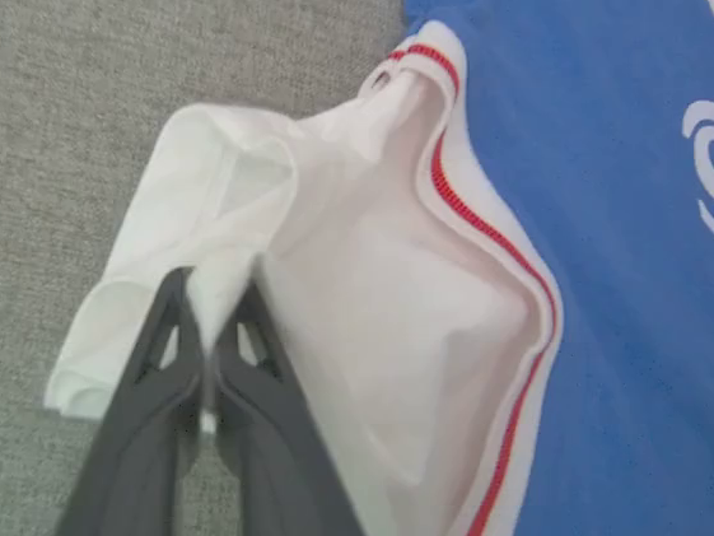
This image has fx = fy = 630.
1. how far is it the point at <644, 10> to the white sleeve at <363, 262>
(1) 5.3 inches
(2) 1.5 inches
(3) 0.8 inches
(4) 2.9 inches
(1) 5.3 inches
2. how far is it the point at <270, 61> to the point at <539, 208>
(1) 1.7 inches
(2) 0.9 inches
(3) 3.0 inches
(3) 3.0 inches
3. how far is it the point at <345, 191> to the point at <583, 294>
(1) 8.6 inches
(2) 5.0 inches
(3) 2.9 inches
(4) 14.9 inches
(3) 2.9 inches
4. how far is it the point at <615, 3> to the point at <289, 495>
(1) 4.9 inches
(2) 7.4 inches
(2) 7.4 inches
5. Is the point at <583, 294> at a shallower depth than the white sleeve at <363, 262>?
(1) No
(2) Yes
(1) No
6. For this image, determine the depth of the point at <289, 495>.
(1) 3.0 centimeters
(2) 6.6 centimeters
(2) 6.6 centimeters
